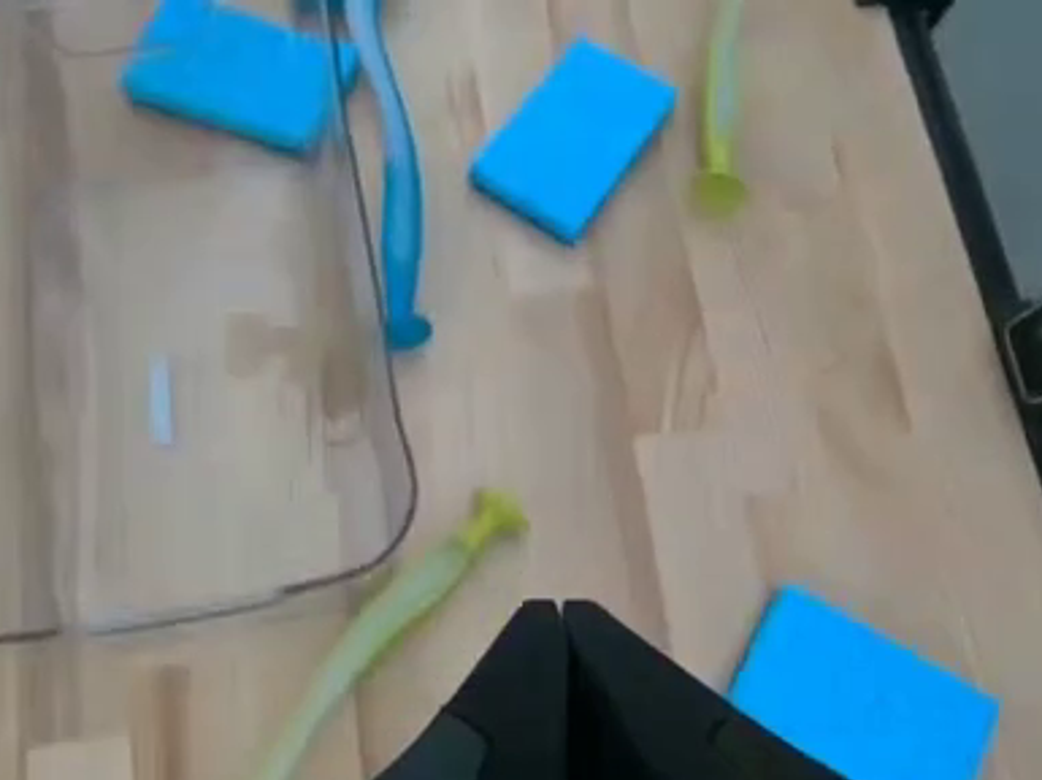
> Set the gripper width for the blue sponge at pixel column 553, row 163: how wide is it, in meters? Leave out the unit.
0.063
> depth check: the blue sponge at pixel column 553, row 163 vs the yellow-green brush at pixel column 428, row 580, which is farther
blue sponge
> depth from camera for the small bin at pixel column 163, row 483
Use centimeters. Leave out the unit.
38.9
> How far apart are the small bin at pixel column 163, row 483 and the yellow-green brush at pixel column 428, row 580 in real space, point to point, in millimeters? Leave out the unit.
127
